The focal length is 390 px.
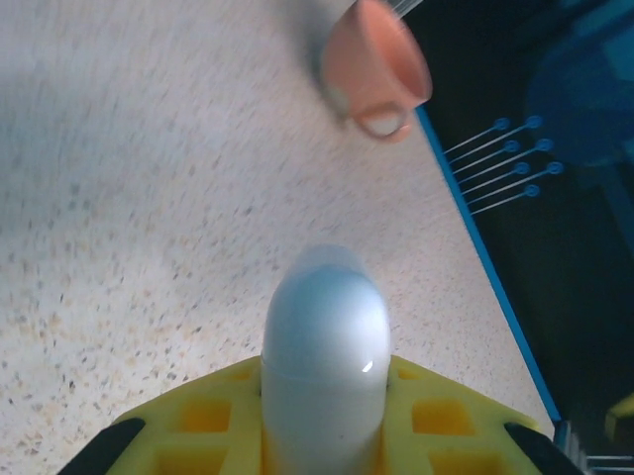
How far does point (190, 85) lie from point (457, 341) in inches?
14.50

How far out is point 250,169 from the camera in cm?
28.6

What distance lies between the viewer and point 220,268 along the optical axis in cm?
23.8

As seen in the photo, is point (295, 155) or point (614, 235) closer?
point (295, 155)

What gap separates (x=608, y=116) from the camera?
501 millimetres

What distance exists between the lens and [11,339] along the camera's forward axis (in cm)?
15.4

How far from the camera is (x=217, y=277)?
23.4 cm

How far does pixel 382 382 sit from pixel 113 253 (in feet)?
0.575

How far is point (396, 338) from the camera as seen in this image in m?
0.346

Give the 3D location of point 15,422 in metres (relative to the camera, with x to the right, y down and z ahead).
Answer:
(-0.116, 0.071, 0.147)

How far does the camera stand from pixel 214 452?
55mm

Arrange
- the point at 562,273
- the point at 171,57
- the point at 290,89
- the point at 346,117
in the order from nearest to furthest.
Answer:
the point at 171,57
the point at 290,89
the point at 346,117
the point at 562,273

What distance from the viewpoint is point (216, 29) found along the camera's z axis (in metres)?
0.315

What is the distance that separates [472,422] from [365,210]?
1.072 ft

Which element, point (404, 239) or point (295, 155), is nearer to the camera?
point (295, 155)

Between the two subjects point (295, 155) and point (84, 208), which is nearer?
point (84, 208)

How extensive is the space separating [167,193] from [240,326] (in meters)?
0.091

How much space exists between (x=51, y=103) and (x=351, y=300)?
0.699 ft

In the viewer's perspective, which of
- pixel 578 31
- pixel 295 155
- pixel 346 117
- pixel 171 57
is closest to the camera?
pixel 171 57

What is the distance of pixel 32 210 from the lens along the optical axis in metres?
0.175

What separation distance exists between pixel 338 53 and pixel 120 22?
0.192 m

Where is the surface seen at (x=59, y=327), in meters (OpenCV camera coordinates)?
(-0.113, 0.040, 0.167)

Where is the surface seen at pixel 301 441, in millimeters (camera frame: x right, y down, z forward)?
(-2, 31, 58)
